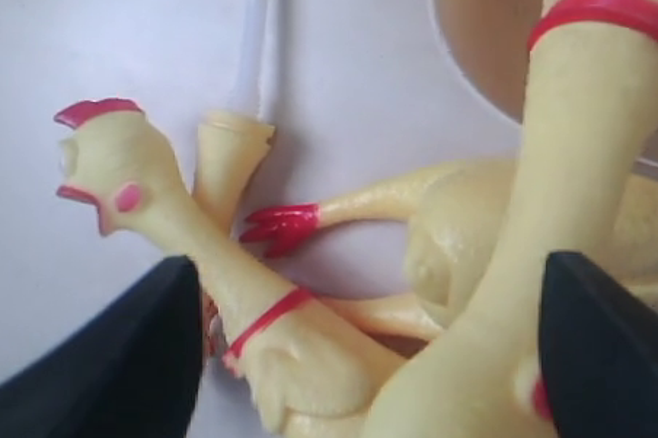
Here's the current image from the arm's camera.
For alignment with the thin white stick, the direction of travel is left.
For the fingertips to be even with the thin white stick, the arm must advance 28.7 centimetres.
